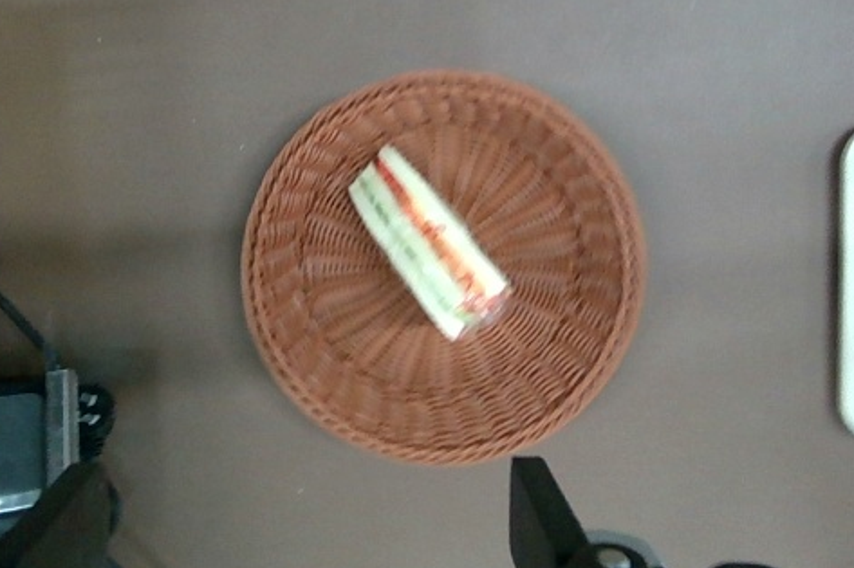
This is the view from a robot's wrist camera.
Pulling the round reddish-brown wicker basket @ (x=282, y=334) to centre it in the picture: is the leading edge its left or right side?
right

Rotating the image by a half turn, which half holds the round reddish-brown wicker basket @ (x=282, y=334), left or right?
right

